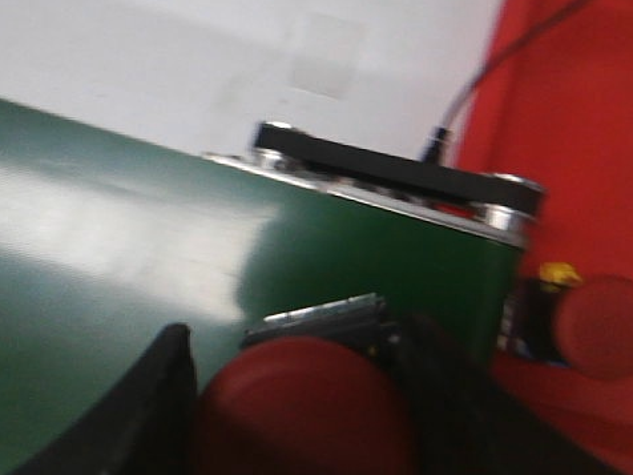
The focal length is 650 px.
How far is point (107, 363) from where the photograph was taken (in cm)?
23.6

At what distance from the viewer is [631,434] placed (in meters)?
0.298

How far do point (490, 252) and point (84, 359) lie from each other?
15.2 cm

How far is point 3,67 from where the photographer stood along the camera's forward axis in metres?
0.311

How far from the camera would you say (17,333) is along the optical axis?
23.5 centimetres

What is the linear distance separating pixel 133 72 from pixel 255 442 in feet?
0.844

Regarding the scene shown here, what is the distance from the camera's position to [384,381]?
104mm

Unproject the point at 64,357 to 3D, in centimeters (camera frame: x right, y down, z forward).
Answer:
(-9.0, 4.3, 23.6)

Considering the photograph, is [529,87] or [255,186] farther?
[529,87]

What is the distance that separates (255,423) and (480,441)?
35 mm

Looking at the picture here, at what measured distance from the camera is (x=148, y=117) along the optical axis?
0.313 meters

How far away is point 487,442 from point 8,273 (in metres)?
0.207

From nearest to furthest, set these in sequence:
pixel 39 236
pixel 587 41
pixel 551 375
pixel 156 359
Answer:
pixel 156 359 → pixel 39 236 → pixel 551 375 → pixel 587 41

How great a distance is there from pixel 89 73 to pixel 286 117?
9.9 centimetres

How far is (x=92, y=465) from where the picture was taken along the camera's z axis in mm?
73

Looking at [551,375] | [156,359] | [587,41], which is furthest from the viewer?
[587,41]

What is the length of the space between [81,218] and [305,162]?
89 millimetres

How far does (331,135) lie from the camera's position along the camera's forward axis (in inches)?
12.48

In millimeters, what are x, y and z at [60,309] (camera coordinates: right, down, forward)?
(-93, 26, 237)

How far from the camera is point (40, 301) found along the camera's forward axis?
0.776 feet

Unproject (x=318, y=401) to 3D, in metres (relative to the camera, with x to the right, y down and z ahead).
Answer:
(0.000, 0.024, 0.099)
